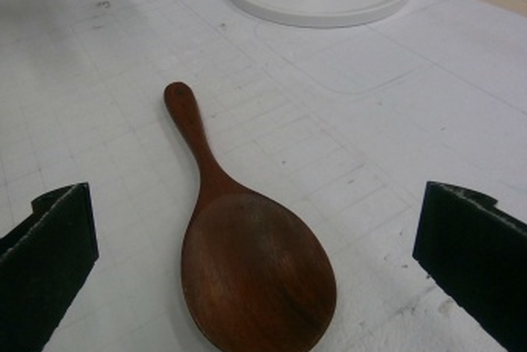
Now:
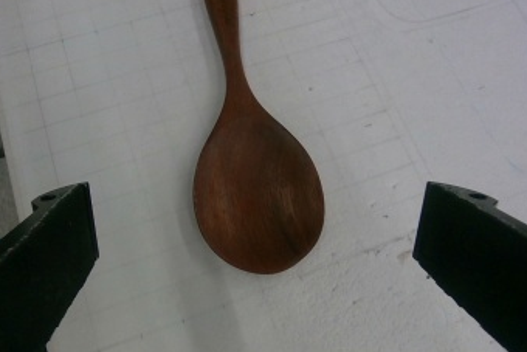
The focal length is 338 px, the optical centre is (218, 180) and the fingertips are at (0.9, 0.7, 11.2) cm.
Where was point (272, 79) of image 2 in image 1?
[244, 162]
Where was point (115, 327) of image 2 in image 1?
out of view
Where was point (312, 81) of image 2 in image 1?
[283, 155]
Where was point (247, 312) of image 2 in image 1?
out of view
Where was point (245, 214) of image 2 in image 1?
[246, 296]
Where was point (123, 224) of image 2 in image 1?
[106, 340]
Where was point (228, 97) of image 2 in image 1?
[203, 181]
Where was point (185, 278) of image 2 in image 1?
out of view
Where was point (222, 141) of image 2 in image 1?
[204, 223]
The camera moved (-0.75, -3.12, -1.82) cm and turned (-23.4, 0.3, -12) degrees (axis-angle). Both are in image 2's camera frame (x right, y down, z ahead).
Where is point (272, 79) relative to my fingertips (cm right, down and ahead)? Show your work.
In image 1: (244, 162)
Lens distortion: small
With the camera's turn undone = (244, 162) rotated by (23.4, -0.3, 12) degrees = (264, 20)
Disparity in y = 20 - 79 = -59 px
Pixels from centre = 20 - 180 = -160 px
Depth = (focal length * move down - pixels from centre * move ahead) / disparity = (338 * (-3.12) - (-160) * (-1.82)) / (-59) = (-1054.56 - 291.2) / (-59) = -1345.76 / (-59) = 22.8 cm
Right of the camera = (x - centre x) * depth / focal length = (272 - 218) * 22.8 / 338 = 3.6 cm
Down from the camera = (y - centre y) * depth / focal length = (79 - 180) * 22.8 / 338 = -6.8 cm
From the fingertips = (right, down, depth) - fingertips = (3.6, -6.8, 22.8) - (0.9, 0.7, 11.2) = (2.7, -7.5, 11.6) cm
Between the fingers? no
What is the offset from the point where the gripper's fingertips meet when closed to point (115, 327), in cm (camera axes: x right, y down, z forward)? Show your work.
In image 1: out of view, so can't triangulate
Depth ≈ 18.5 cm
Right of the camera = (x - centre x) * depth / focal length = (115 - 218) * 18.5 / 338 = -5.6 cm
Down from the camera = (y - centre y) * depth / focal length = (327 - 180) * 18.5 / 338 = 8.0 cm
From the fingertips = (right, down, depth) - fingertips = (-5.6, 8.0, 18.5) - (0.9, 0.7, 11.2) = (-6.5, 7.3, 7.3) cm
Between the fingers? no
